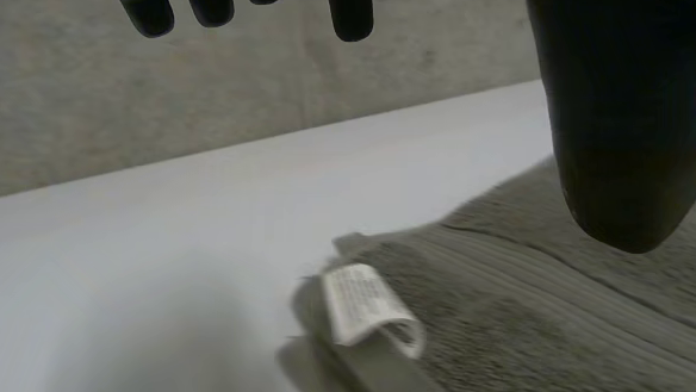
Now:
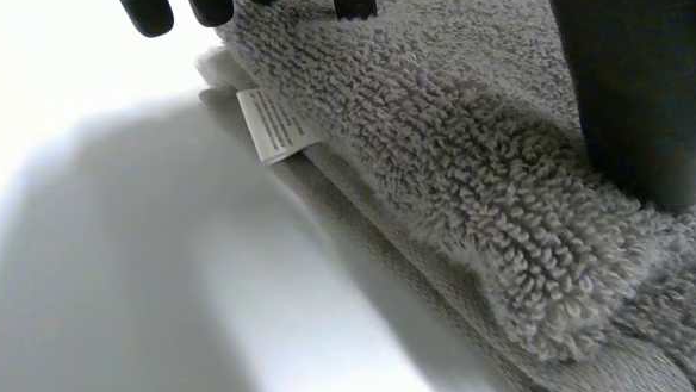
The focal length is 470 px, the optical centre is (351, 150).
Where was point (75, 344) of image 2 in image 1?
out of view
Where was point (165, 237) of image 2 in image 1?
out of view
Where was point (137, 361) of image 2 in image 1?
out of view
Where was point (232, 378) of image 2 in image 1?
out of view
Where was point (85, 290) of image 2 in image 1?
out of view
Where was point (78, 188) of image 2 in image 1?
out of view
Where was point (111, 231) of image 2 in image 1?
out of view
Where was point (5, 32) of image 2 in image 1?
[301, 262]
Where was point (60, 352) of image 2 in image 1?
out of view
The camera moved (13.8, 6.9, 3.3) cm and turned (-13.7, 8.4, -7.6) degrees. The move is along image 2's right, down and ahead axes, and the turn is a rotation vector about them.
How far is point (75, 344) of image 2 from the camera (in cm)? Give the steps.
Match in image 1: out of view, so can't triangulate
Estimated depth: about 14.4 cm
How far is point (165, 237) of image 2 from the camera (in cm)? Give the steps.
Match in image 1: out of view, so can't triangulate
Estimated depth: about 18.0 cm
